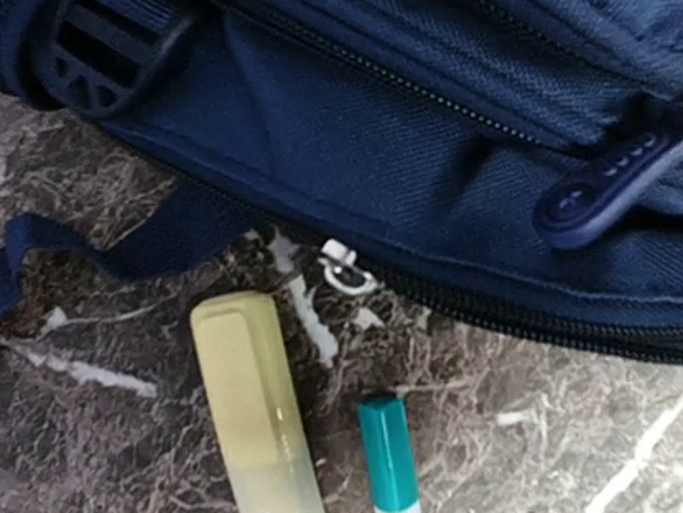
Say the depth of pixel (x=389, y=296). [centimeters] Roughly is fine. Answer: About 15 cm
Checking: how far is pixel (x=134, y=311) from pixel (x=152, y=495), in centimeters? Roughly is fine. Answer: About 6 cm
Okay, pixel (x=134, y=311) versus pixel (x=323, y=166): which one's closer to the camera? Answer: Pixel (x=323, y=166)
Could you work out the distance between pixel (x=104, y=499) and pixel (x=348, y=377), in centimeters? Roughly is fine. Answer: About 9 cm
